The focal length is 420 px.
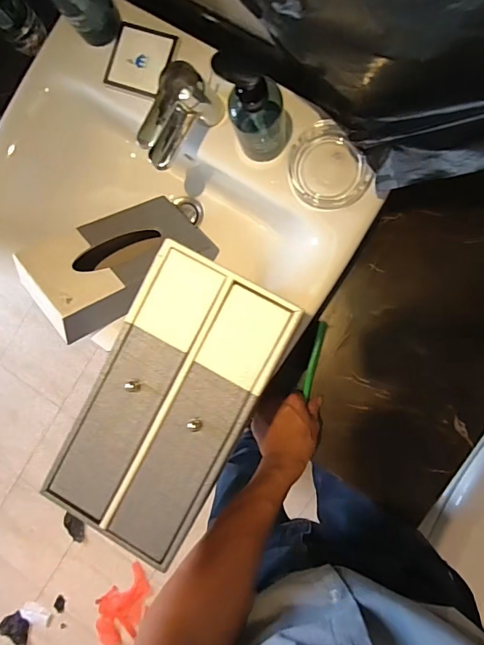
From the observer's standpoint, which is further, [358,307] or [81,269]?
[358,307]

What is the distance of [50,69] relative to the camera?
1.971 feet

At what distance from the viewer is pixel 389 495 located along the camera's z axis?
628 millimetres

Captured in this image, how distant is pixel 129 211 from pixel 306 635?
0.56 metres

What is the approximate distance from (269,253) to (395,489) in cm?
40.2

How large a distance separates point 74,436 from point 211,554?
0.556 feet

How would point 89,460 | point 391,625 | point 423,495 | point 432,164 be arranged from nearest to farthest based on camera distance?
1. point 391,625
2. point 89,460
3. point 432,164
4. point 423,495

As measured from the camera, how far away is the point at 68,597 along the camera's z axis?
57.65 inches

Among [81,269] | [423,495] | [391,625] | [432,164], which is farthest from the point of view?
[423,495]

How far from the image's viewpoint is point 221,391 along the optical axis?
349 mm

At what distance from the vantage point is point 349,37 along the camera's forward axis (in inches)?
13.52

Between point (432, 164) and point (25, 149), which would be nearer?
point (432, 164)

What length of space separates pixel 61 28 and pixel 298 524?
761mm

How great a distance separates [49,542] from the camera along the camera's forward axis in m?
1.47

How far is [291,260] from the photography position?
60.2 centimetres

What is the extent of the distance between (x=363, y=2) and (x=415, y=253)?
385mm

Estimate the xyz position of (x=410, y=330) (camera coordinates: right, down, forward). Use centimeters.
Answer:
(26.2, 1.2, 64.9)

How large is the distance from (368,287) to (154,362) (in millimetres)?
416

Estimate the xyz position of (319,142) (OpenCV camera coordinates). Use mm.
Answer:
(100, -233, 544)

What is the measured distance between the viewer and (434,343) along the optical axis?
63.9 centimetres

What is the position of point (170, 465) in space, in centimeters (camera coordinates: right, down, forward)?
(-6.0, 12.1, 35.3)

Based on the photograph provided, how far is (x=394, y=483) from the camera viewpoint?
2.068 ft

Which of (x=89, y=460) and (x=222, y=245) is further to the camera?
(x=222, y=245)
